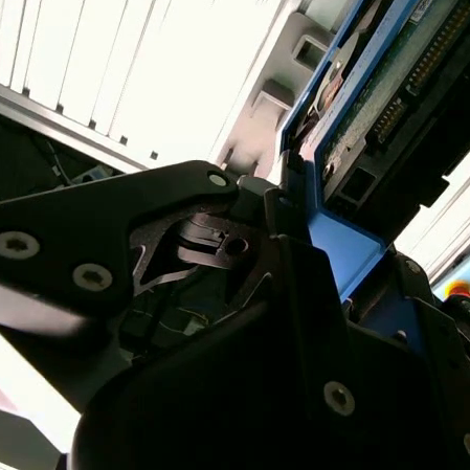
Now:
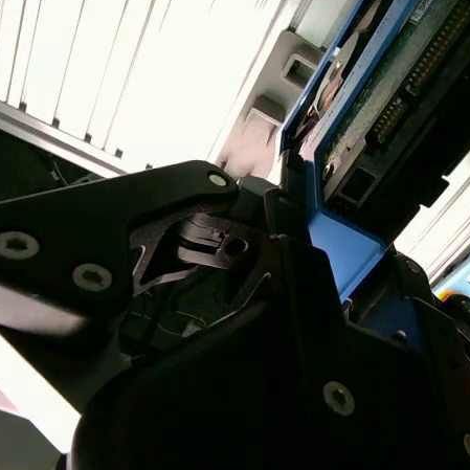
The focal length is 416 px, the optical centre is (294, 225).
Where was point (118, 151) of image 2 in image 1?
[123, 138]
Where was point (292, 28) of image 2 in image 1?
[302, 10]
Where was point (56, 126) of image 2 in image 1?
[59, 111]
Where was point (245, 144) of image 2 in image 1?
[253, 130]
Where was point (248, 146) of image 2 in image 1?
[256, 131]
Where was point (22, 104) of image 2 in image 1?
[25, 89]
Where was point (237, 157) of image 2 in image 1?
[244, 143]
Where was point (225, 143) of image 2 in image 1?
[233, 129]
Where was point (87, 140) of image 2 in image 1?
[91, 127]
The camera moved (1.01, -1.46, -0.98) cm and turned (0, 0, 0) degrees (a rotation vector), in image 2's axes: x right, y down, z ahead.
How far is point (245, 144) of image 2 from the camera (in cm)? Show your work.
Same point in image 1: (253, 130)
Lens distortion: small
Without the rotation = (253, 130) rotated by (0, 0, 0) degrees = (253, 130)
Disparity in y = 130 - 144 = -14 px
Pixels from centre = 130 - 225 = -95 px
Depth = (focal length * move down - pixels from centre * move ahead) / disparity = (416 * (-1.46) - (-95) * (-0.98)) / (-14) = (-607.36 - 93.1) / (-14) = -700.46 / (-14) = 50.0 cm
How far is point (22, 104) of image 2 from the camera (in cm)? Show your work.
Same point in image 1: (25, 89)
Lens distortion: small
Without the rotation = (25, 89) rotated by (0, 0, 0) degrees = (25, 89)
Disparity in y = 89 - 104 = -15 px
Pixels from centre = 89 - 225 = -136 px
Depth = (focal length * move down - pixels from centre * move ahead) / disparity = (416 * (-1.46) - (-136) * (-0.98)) / (-15) = (-607.36 - 133.28) / (-15) = -740.64 / (-15) = 49.4 cm
